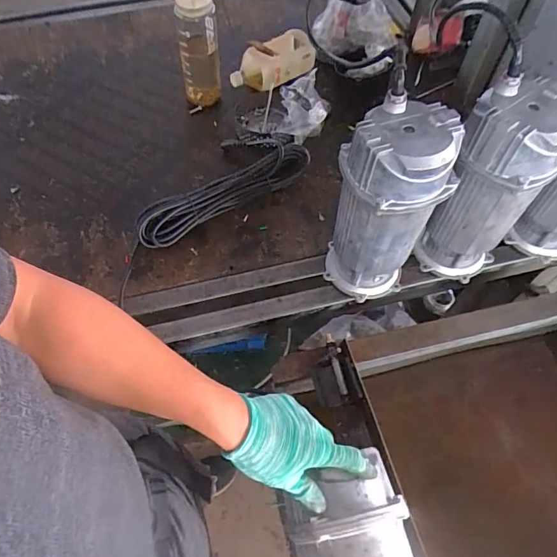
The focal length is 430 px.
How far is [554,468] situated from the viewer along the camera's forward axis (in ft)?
2.255

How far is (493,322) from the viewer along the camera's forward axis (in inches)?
28.40

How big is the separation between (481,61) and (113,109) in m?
0.862

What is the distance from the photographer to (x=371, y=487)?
0.478m

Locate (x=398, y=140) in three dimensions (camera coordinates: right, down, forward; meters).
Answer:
(0.137, -0.159, 0.504)

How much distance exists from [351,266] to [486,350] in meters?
0.322

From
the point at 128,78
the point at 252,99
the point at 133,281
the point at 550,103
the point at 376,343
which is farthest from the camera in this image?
the point at 128,78

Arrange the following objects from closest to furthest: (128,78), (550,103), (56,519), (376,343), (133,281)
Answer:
(56,519)
(550,103)
(376,343)
(133,281)
(128,78)

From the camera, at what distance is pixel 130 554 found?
0.305 meters

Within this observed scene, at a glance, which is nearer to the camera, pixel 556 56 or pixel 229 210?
pixel 229 210

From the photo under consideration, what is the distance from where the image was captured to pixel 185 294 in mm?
737

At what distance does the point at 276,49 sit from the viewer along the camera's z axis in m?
1.026

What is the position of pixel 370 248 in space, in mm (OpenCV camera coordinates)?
(130, -42, 620)

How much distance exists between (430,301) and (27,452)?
1.357 metres

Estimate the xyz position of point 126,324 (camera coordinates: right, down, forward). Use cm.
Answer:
(-15.0, 4.6, 41.1)

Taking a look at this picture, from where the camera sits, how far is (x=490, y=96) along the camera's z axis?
558mm

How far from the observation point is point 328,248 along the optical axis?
2.566ft

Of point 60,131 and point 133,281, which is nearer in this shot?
point 133,281

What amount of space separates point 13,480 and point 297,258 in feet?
1.961

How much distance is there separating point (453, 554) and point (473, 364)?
0.305 meters

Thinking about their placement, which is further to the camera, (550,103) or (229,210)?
(229,210)

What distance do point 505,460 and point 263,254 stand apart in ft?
1.715

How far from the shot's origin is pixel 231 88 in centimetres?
101.6
